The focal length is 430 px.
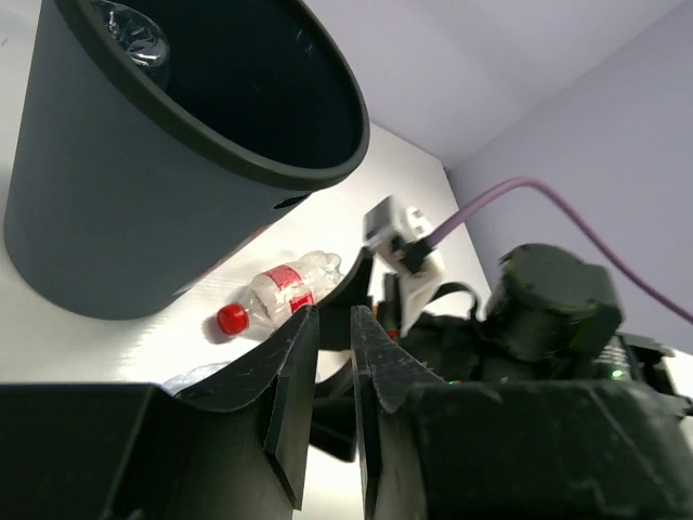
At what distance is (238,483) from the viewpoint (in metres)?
0.06

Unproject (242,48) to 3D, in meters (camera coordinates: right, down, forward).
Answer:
(-0.082, -0.166, 0.319)

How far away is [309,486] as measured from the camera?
0.41 metres

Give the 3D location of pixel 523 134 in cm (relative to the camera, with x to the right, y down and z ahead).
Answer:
(39.9, -30.1, 96.6)

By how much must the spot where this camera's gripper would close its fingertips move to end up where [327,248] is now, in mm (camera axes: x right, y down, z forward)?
(-25, -41, 448)

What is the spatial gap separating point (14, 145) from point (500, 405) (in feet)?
1.53

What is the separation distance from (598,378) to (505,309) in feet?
0.28

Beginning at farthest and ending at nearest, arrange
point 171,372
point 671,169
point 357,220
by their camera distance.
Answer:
point 671,169 → point 357,220 → point 171,372

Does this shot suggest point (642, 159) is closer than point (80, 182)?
No

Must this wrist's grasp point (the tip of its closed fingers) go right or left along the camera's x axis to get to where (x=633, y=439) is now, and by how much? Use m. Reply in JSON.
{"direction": "right", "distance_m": 0.027}

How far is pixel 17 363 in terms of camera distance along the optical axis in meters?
0.30

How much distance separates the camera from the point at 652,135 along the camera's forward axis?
77.4cm

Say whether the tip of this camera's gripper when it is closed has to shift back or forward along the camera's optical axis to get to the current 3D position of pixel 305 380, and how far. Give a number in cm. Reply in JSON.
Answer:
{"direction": "back", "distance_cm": 4.0}

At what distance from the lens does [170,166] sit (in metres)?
0.20

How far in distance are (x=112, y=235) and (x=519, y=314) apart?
0.24 meters

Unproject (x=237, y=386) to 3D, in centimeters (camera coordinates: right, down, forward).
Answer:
(-2.0, 2.2, 7.7)

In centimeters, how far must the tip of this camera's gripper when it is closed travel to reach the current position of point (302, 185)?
9.5

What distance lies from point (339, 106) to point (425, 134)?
0.70m

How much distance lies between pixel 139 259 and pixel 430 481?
0.28 m

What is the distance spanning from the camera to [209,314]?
1.394 feet

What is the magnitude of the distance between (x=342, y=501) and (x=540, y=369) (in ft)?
0.87

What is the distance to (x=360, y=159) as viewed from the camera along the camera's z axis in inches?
10.41

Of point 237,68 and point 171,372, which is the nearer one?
point 237,68

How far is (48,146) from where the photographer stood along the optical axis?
223 mm

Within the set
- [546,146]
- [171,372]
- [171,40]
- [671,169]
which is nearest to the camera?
[171,40]

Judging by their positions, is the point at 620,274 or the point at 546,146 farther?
the point at 546,146

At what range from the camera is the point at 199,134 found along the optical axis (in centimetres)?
18.0
